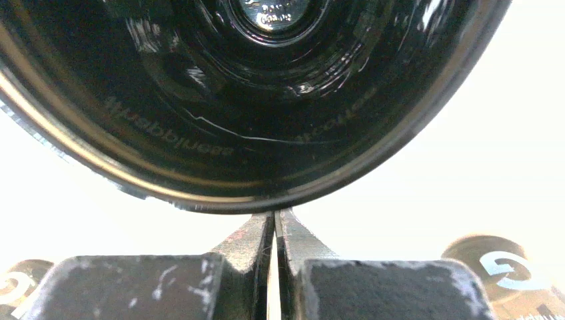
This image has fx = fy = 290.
Prompt: Could you estimate how far the spot at pixel [475, 199] is from the camera, in inches?
Response: about 7.6 in

Prompt: How far from the camera would you say the spot at pixel [254, 41] is, in inches?
Response: about 6.3 in

Prompt: Identify the one closer to the camera: the spot at pixel [412, 190] or the spot at pixel [474, 111].
Response: the spot at pixel [474, 111]

